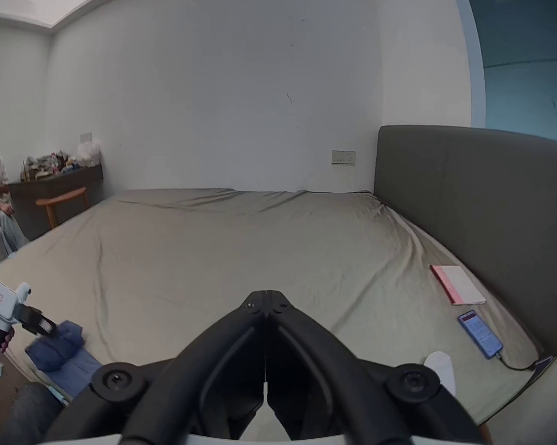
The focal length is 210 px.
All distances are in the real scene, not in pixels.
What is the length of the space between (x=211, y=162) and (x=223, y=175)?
128 millimetres

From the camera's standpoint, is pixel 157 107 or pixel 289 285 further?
pixel 157 107

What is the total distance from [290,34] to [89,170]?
187.5 cm

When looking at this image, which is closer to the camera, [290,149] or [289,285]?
[289,285]

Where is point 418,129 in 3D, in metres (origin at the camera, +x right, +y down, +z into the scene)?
(0.704, -0.440, 0.856)

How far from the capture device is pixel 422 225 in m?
0.893

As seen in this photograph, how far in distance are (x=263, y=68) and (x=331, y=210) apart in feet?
3.368

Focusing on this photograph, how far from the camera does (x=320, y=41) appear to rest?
1.093m

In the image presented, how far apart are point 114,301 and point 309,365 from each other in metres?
0.637

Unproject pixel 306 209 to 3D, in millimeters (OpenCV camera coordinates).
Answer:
(155, -69, 1179)

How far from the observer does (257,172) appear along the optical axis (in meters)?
1.461

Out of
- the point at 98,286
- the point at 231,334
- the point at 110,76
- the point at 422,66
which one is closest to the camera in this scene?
the point at 231,334

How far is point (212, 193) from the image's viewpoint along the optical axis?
4.594ft

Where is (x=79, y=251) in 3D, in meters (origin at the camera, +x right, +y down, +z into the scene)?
(-0.816, 0.147, 0.630)

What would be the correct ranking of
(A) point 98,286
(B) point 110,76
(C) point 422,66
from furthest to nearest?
(B) point 110,76 → (C) point 422,66 → (A) point 98,286

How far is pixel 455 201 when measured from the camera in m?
0.662

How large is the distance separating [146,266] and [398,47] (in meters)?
1.751

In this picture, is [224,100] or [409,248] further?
[224,100]

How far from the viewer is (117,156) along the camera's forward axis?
4.554 feet

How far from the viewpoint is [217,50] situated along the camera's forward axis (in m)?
1.112

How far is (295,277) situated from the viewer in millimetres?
637

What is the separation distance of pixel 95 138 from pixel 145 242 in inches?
56.21

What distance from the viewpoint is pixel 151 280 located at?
57.3 cm
